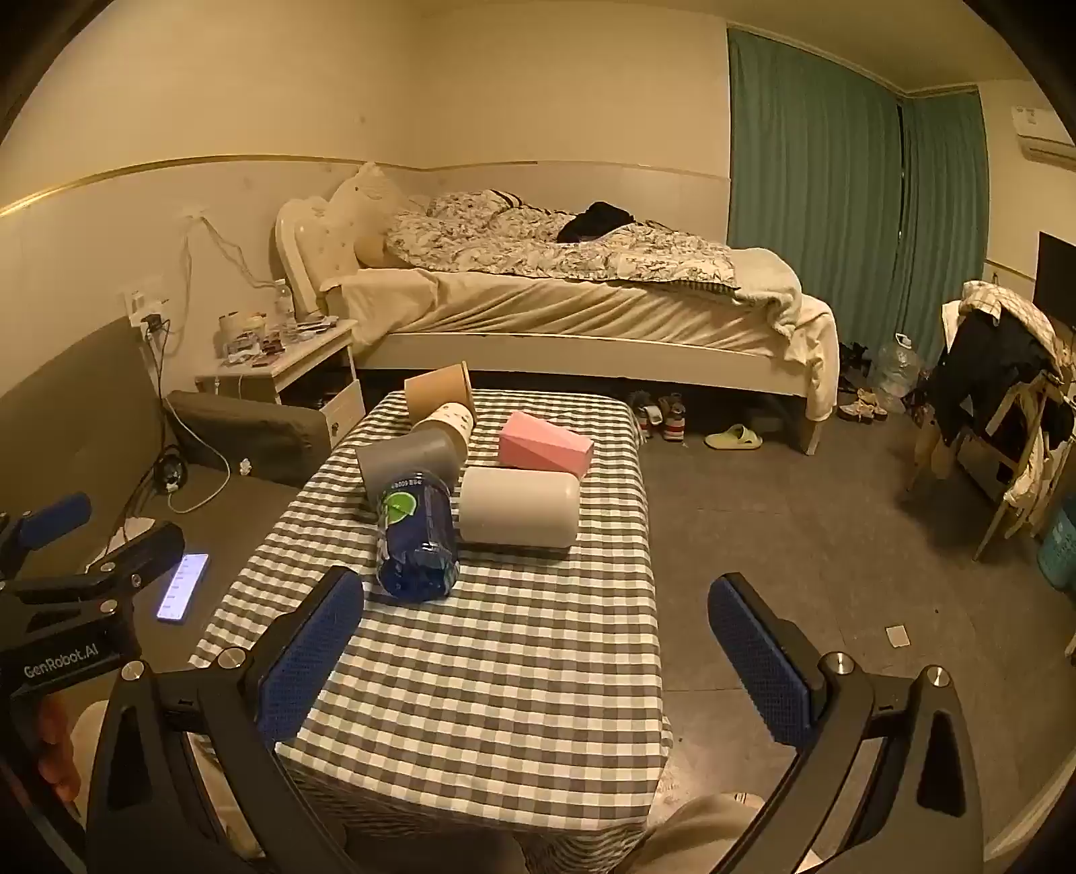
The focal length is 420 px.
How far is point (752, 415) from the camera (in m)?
1.584
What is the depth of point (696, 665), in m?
0.759
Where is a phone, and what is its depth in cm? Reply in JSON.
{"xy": [192, 565], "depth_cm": 54.5}
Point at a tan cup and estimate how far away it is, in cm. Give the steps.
Position in the image: (442, 386)
Endpoints: (405, 399), (471, 387)
Size in pixels = √((471 - 405)² + (399 - 387)²) = 67 px
Real size ≈ 8.9 cm
Distance from the camera = focal length · real size / size in pixels = 420 · 8.9 / 67 = 55.8 cm
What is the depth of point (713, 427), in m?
1.562
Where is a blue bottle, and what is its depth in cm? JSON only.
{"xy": [416, 535], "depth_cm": 30.8}
